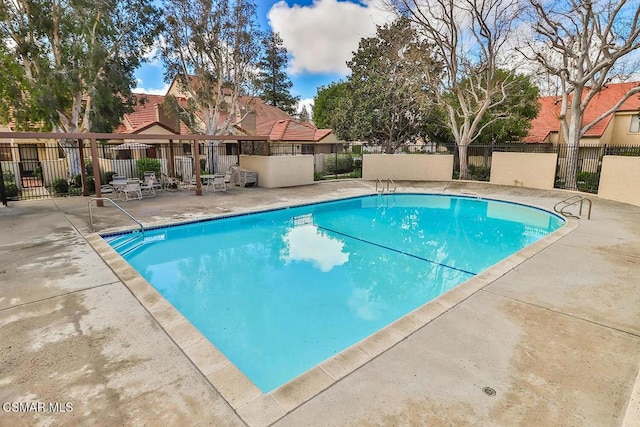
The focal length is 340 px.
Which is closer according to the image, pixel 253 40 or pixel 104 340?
pixel 104 340

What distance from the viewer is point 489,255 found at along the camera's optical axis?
7.62 metres

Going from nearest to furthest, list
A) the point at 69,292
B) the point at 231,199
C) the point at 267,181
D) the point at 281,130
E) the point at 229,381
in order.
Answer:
the point at 229,381
the point at 69,292
the point at 231,199
the point at 267,181
the point at 281,130

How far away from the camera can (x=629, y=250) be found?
6.36 meters

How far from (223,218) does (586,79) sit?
1426 centimetres

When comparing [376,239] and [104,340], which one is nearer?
[104,340]

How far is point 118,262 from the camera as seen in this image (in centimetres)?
564

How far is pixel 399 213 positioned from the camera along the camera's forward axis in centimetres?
1182

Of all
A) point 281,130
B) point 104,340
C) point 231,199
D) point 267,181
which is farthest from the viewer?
point 281,130

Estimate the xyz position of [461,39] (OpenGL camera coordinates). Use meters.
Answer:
(6.78, 8.33, -16.31)

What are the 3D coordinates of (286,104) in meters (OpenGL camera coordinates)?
(-3.79, 12.34, -38.56)

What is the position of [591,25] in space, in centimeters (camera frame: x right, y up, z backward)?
(1057, 732, -1326)

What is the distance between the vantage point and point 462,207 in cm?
1270

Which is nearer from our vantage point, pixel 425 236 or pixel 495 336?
pixel 495 336

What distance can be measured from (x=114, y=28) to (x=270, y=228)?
11.8 m

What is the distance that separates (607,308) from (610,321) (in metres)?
0.38

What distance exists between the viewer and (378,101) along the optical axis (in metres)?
20.0

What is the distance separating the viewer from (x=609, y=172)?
39.1 ft

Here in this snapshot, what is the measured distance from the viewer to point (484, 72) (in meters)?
18.3

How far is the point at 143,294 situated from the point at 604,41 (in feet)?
54.7

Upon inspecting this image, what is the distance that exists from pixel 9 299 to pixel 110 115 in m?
13.2

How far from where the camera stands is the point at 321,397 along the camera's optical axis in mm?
2666

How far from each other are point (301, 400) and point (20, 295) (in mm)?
4167
